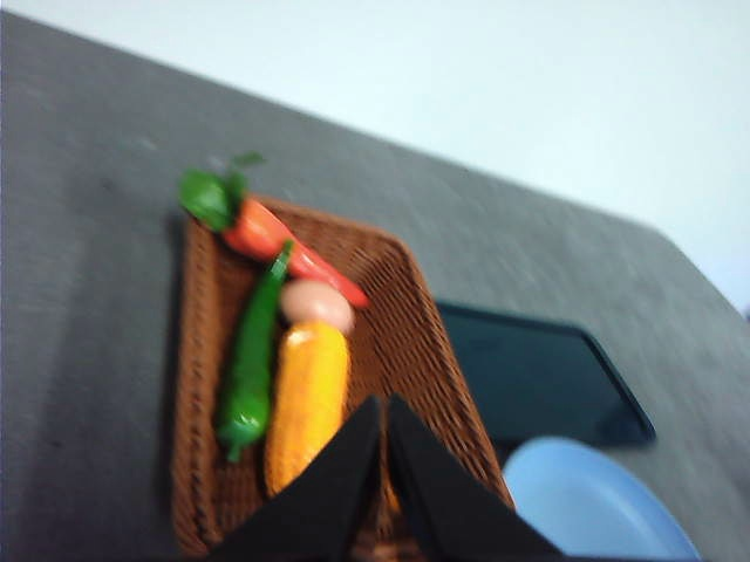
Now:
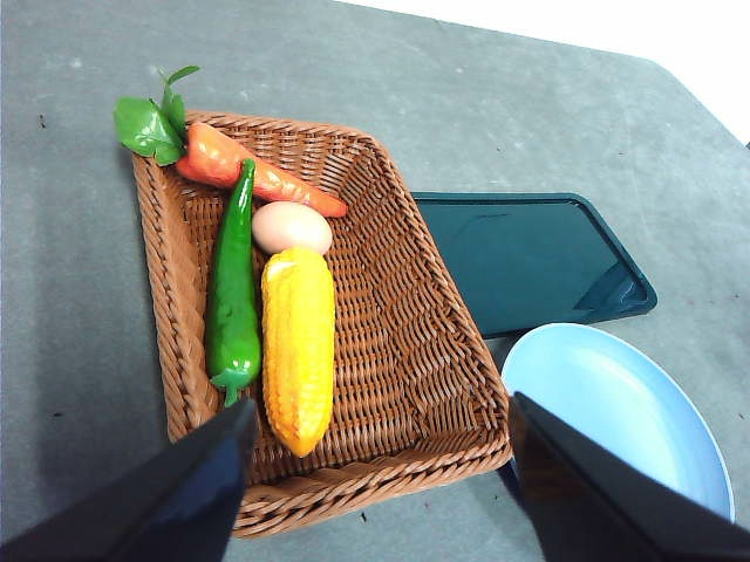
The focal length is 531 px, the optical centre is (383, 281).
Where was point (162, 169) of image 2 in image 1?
[211, 235]
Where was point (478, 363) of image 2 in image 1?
[481, 457]
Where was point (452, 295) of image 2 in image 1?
[462, 390]
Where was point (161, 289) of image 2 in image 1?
[191, 334]
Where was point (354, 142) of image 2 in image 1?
[384, 243]
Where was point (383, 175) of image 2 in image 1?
[406, 274]
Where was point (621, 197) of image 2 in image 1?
[624, 339]
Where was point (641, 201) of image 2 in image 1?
[644, 346]
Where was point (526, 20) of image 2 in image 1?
[542, 175]
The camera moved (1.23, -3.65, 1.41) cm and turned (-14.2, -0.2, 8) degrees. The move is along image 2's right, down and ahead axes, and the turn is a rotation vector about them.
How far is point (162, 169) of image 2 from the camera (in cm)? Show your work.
Same point in image 1: (211, 235)
Lens distortion: small
Corrected for the turn = (211, 235) rotated by (14.2, 0.2, -8) degrees = (190, 123)
Disparity in y = 123 - 169 = -46 px
Pixels from centre = 123 - 281 = -158 px
Depth = (focal length * move down - pixels from centre * move ahead) / disparity = (531 * (-3.65) - (-158) * 1.41) / (-46) = (-1938.15 - (-222.78)) / (-46) = -1715.37 / (-46) = 37.3 cm
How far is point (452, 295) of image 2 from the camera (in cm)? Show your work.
Same point in image 1: (462, 390)
Lens distortion: small
Corrected for the turn = (462, 390) rotated by (14.2, 0.2, -8) degrees = (468, 245)
Disparity in y = 245 - 295 = -50 px
Pixels from centre = 245 - 281 = -36 px
Depth = (focal length * move down - pixels from centre * move ahead) / disparity = (531 * (-3.65) - (-36) * 1.41) / (-50) = (-1938.15 - (-50.76)) / (-50) = -1887.39 / (-50) = 37.7 cm
